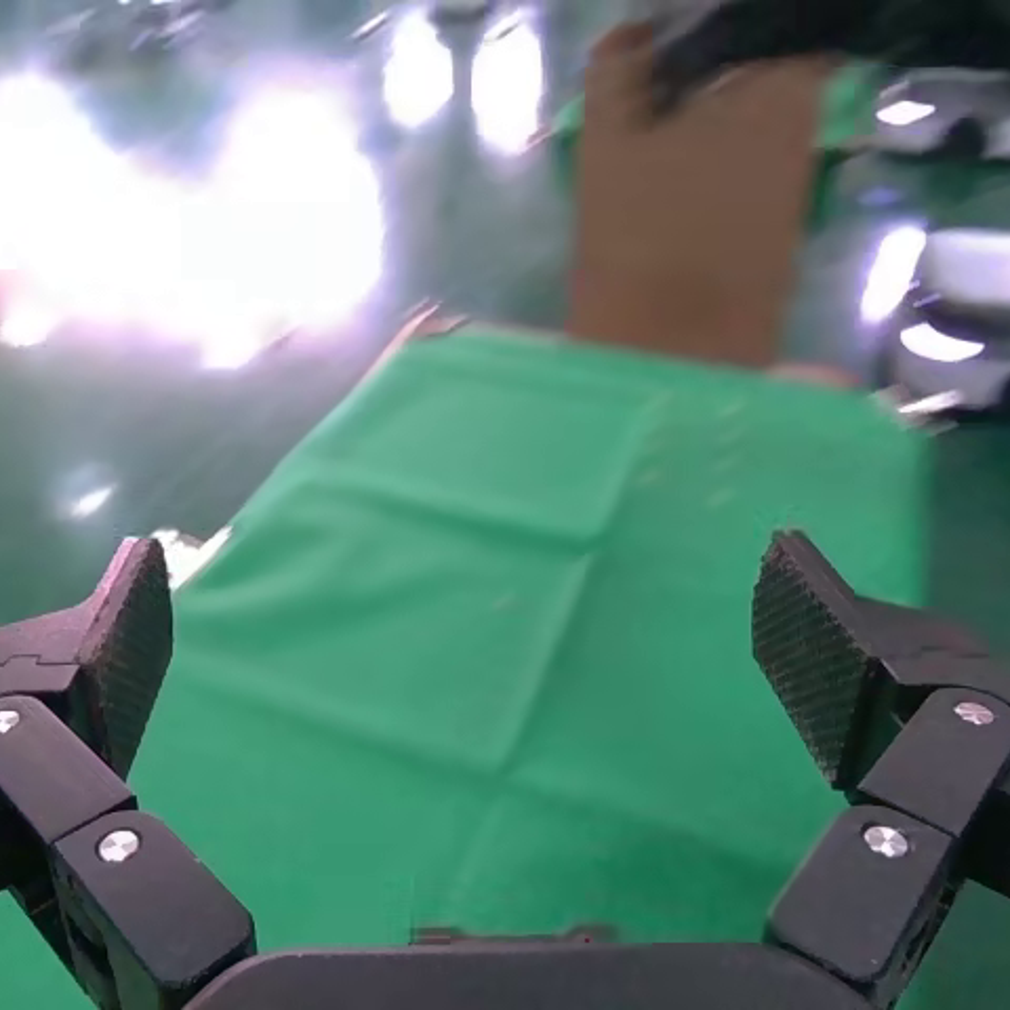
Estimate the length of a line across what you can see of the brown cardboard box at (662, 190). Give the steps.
Physical span: about 33.5 cm
Edges: (576, 177), (805, 214)
Span in pixels = sqrt((805 - 576)^2 + (214 - 177)^2) = 232 px
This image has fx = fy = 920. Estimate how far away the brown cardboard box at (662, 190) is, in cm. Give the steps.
Depth = focal length * physical span / span in pixels = 920 * 33.5 / 232 = 132.8 cm
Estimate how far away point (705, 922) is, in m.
0.539
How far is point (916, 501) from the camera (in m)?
0.853
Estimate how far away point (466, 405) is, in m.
0.953
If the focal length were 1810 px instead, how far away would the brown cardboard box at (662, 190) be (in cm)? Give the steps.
Depth = focal length * physical span / span in pixels = 1810 * 33.5 / 232 = 261.4 cm
